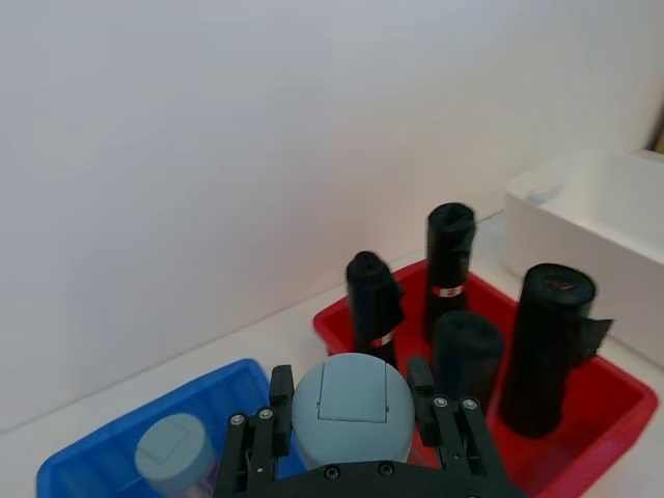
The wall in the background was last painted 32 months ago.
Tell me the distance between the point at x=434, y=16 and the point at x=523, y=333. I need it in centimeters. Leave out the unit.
33.8
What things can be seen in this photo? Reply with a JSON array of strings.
["black gripper jaws", "object with a pale round top between the jaws", "similar object with a pale round top", "blue bin", "red bin", "four black cylindrical objects", "white box", "white wall", "white table"]
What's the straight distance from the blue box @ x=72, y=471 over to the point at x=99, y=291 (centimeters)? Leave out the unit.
14.9
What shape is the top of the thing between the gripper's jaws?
Round, like a disc
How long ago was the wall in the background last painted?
32 months ago
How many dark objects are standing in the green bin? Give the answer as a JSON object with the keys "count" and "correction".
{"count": 4, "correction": "The bin holding the dark objects is red, not green."}
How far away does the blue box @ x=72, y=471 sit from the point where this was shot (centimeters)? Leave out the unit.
31.0
